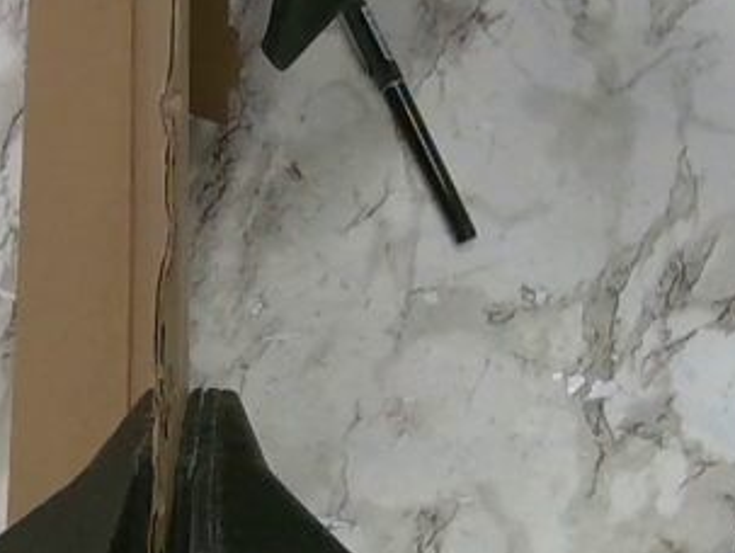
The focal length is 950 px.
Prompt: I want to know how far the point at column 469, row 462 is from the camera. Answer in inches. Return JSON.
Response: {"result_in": 15.3}

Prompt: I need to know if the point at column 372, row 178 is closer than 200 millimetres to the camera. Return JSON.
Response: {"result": false}

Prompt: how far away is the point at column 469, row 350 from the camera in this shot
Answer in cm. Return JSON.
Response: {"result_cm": 40.1}

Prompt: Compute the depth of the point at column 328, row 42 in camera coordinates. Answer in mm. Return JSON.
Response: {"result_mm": 428}

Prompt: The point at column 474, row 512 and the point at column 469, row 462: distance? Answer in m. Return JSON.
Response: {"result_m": 0.020}

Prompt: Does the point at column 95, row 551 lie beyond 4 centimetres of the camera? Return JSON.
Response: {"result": true}

